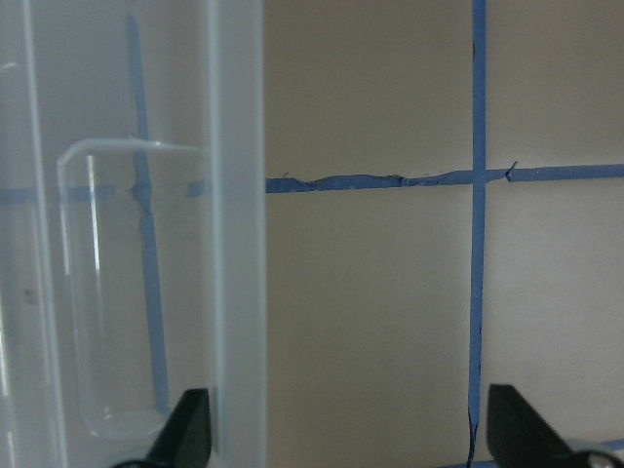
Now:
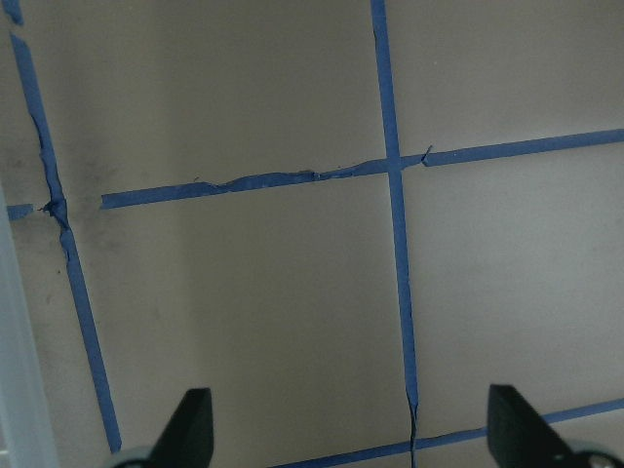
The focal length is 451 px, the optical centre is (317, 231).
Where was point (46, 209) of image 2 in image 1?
[130, 192]
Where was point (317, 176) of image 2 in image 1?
[404, 182]
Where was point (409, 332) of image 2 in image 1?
[477, 349]
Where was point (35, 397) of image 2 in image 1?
[91, 389]
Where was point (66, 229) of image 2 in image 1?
[147, 215]
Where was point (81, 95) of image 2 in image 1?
[181, 79]
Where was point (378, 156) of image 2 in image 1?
[465, 167]
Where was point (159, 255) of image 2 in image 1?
[238, 249]
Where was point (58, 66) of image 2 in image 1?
[162, 49]
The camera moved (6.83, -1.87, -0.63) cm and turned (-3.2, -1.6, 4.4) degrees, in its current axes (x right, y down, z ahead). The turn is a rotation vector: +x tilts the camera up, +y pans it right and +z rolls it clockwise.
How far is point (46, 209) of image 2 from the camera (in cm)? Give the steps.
In image 1: (130, 192)
Lens distortion: small
Corrected for the turn = (130, 192) rotated by (3.2, 1.6, -4.4) degrees = (140, 181)
Disparity in x = 140 - 46 = 94 px
Pixels from centre = 140 - 317 = -177 px
Depth = (focal length * move right - pixels from centre * move ahead) / disparity = (451 * 6.83 - (-177) * (-0.63)) / 94 = (3080.33 - 111.51) / 94 = 2968.82 / 94 = 31.6 cm
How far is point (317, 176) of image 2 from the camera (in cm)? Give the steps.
In image 1: (404, 182)
Lens distortion: small
Corrected for the turn = (404, 182) rotated by (3.2, 1.6, -4.4) degrees = (413, 149)
Disparity in x = 413 - 317 = 96 px
Pixels from centre = 413 - 317 = 96 px
Depth = (focal length * move right - pixels from centre * move ahead) / disparity = (451 * 6.83 - 96 * (-0.63)) / 96 = (3080.33 - (-60.48)) / 96 = 3140.81 / 96 = 32.7 cm
